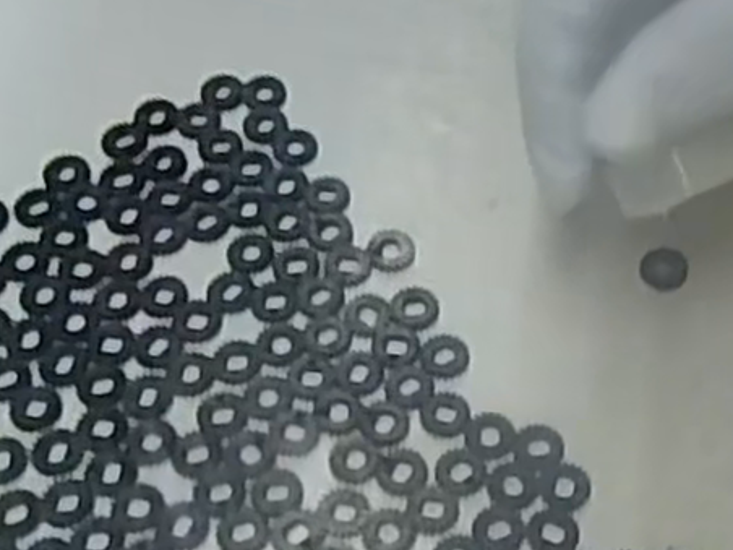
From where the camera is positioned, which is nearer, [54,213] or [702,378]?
[702,378]

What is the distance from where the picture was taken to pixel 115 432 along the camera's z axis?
0.833 feet

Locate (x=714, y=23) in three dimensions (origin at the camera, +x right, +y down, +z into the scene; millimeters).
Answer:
(66, -48, 222)

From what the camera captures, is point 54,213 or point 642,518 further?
point 54,213

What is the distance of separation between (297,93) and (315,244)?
1.82 inches

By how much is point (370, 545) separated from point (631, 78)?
0.105 metres

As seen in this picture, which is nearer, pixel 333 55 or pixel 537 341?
pixel 537 341

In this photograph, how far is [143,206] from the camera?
285 mm

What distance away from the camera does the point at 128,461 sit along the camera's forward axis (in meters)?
0.250

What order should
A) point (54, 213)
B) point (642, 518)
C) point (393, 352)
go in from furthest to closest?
point (54, 213) → point (393, 352) → point (642, 518)

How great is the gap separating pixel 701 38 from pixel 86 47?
0.162 meters

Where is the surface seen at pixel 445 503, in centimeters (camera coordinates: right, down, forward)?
(1.6, 4.7, 23.9)

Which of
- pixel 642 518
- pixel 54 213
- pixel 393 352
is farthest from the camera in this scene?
pixel 54 213

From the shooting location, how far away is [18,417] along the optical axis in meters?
0.256

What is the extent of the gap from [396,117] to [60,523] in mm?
125

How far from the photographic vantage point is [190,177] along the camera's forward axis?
0.288m

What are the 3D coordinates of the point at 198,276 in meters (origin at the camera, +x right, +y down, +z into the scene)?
(-0.038, 0.001, 0.272)

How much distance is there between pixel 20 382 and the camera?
0.856ft

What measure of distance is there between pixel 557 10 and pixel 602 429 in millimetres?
86

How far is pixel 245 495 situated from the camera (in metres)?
0.244

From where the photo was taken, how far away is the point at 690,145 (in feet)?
0.763

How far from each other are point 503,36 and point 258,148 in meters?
0.071

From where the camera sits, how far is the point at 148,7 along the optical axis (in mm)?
321
